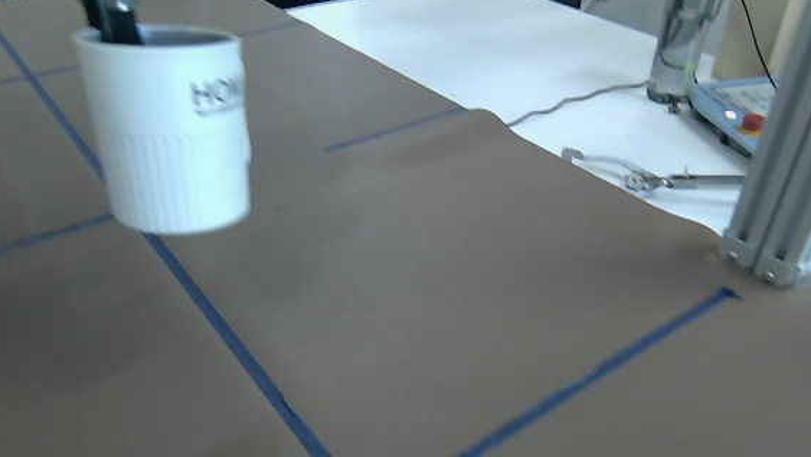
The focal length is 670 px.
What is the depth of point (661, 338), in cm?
48.9
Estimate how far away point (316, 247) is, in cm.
57.6
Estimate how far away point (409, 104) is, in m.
0.81
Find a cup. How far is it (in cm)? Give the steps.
Position in the image: (167, 95)
Endpoints: (97, 134), (245, 122)
Apparent span = sqrt((245 - 97)^2 + (134 - 122)^2) = 148 px
Actual span ≈ 8.4 cm
Depth = focal length * actual span / apparent span = 670 * 8.4 / 148 = 38.0 cm
